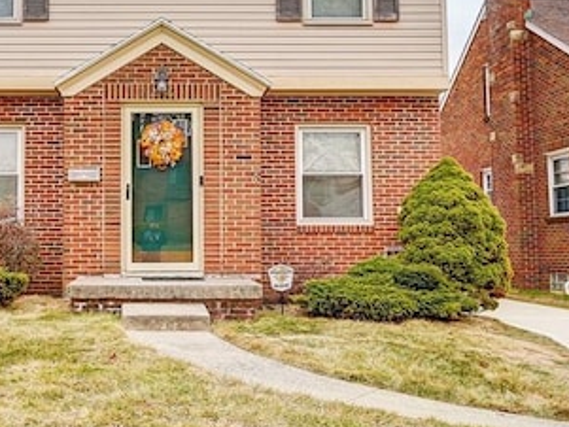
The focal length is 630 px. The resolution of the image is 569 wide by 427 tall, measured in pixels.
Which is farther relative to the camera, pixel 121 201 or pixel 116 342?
pixel 121 201

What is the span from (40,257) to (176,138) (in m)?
2.66

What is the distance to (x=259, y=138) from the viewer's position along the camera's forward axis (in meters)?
8.65

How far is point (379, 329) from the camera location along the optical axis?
703cm

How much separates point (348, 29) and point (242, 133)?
269 centimetres

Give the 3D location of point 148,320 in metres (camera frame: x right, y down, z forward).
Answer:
(-1.44, 1.12, 6.54)

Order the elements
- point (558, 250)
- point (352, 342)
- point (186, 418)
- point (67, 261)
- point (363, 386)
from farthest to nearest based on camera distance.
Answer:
1. point (558, 250)
2. point (67, 261)
3. point (352, 342)
4. point (363, 386)
5. point (186, 418)

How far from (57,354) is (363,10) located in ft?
23.4

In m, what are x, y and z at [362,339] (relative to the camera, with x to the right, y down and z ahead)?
(0.72, 1.22, 6.41)

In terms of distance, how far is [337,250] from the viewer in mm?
9546

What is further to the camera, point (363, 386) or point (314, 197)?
point (314, 197)

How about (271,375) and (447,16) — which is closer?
(271,375)

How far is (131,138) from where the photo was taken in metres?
8.30

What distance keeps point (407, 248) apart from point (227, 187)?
2.59 m

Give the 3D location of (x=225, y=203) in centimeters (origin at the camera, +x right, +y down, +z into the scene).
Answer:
(-79, -14, 827)

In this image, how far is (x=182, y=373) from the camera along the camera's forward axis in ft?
15.7

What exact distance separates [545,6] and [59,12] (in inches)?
436

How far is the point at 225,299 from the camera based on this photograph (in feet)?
24.1

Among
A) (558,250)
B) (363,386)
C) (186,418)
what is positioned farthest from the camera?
(558,250)

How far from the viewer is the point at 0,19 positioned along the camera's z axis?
879cm

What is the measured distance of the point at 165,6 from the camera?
9.39 m

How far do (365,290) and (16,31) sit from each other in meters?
6.19

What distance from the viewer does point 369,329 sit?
6985 mm
